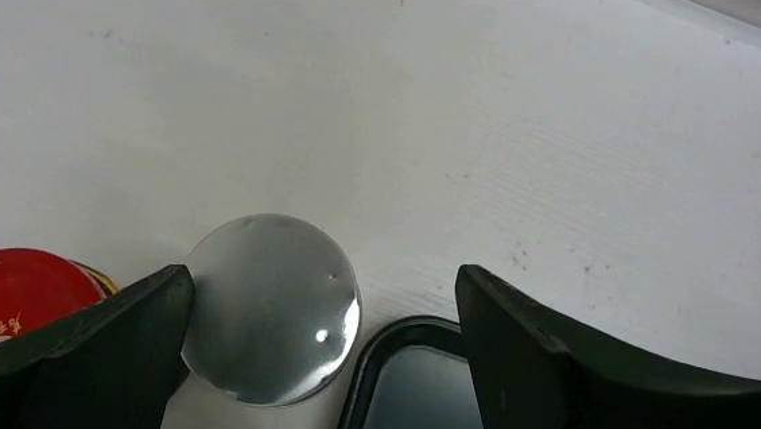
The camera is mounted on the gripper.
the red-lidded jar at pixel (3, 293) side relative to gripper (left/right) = Left
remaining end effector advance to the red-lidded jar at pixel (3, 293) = 0.2 in
